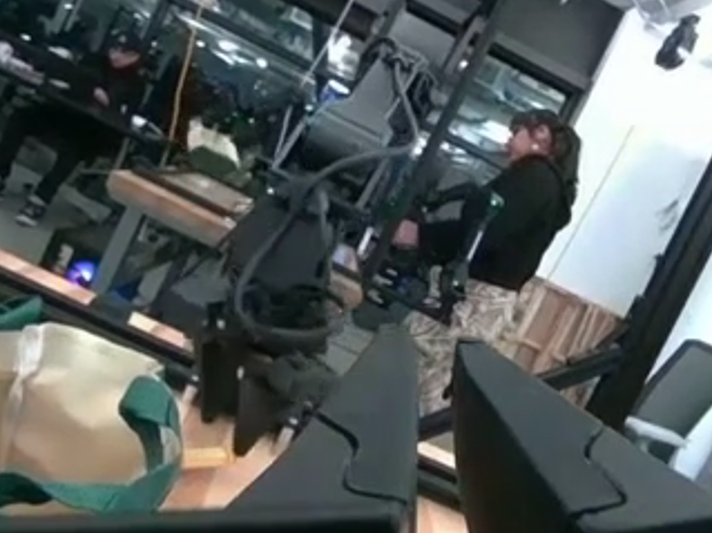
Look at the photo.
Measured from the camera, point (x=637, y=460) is 70 mm away.
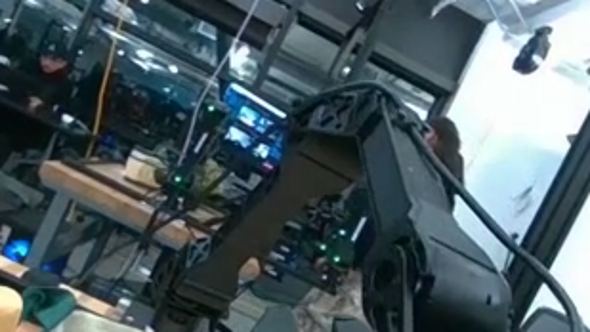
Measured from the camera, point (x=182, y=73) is 4185 mm away.
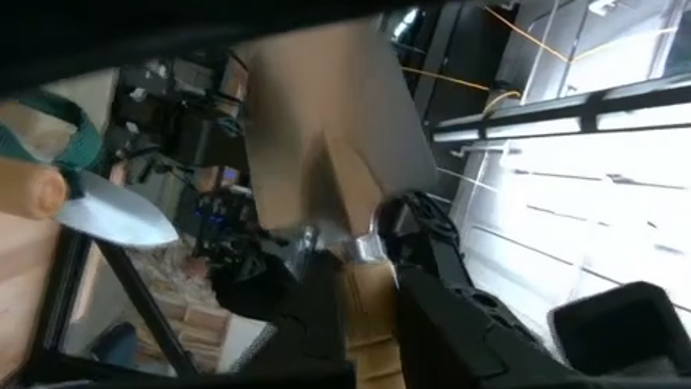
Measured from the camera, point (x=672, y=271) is 2391 mm away.
